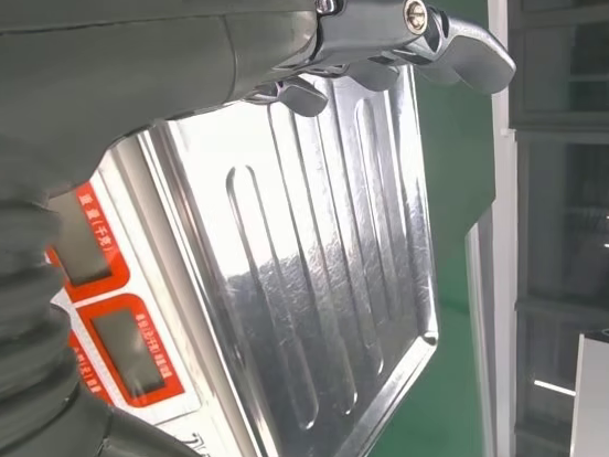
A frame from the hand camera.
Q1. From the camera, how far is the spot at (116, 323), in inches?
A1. 8.3

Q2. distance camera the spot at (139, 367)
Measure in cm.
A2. 22.3

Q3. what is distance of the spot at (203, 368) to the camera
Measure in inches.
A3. 9.3

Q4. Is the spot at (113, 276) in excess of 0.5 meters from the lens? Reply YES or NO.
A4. NO

